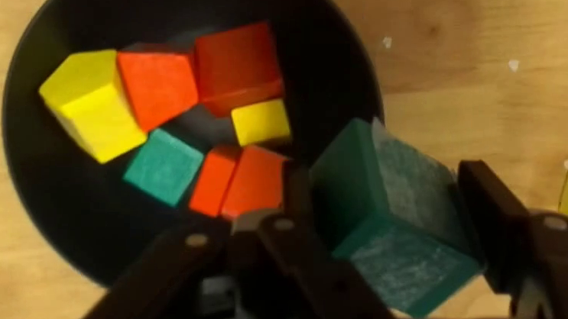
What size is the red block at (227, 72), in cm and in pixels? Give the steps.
Physical size ≈ 4.0 cm
Edges: (197, 80), (277, 60)
Apparent size = √((277 − 197)² + (80 − 60)²) = 82 px
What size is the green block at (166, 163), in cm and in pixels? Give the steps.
Physical size ≈ 3.3 cm
Edges: (149, 194), (180, 140)
Apparent size = √((180 − 149)² + (194 − 140)²) = 62 px
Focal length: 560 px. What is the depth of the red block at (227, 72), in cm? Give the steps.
Depth = focal length × physical size ÷ apparent size = 560 × 4.0 ÷ 82 = 27.3 cm
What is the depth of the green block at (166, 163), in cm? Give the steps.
Depth = focal length × physical size ÷ apparent size = 560 × 3.3 ÷ 62 = 29.8 cm
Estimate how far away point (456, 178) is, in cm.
17.1
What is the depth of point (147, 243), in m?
0.304
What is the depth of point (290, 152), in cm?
31.4
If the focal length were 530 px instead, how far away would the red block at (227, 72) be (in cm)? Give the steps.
Depth = focal length × physical size ÷ apparent size = 530 × 4.0 ÷ 82 = 25.9 cm
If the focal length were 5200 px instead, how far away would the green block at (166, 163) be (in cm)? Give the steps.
Depth = focal length × physical size ÷ apparent size = 5200 × 3.3 ÷ 62 = 276.8 cm
